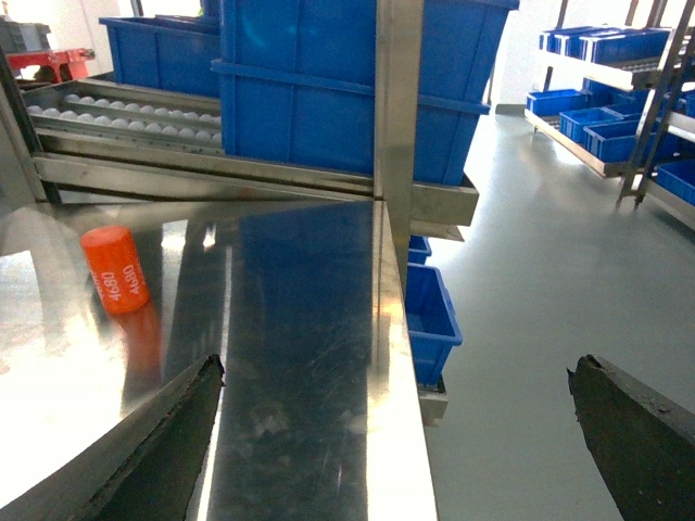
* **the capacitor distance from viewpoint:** 43.8 cm
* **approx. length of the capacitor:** 9.6 cm
